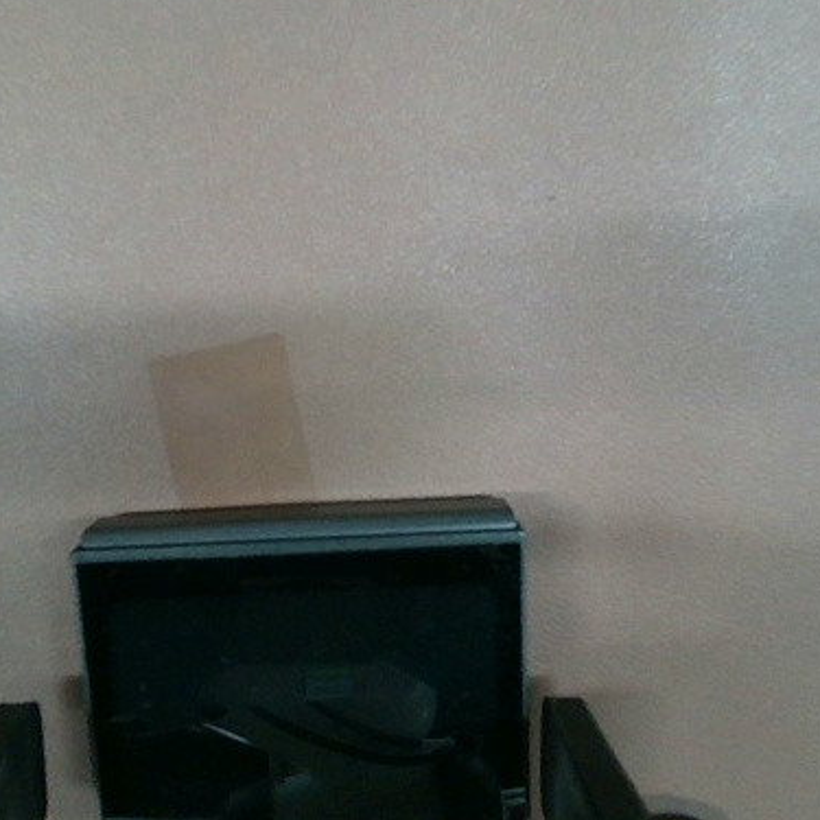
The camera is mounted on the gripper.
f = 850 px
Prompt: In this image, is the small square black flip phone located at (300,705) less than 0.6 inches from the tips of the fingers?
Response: no

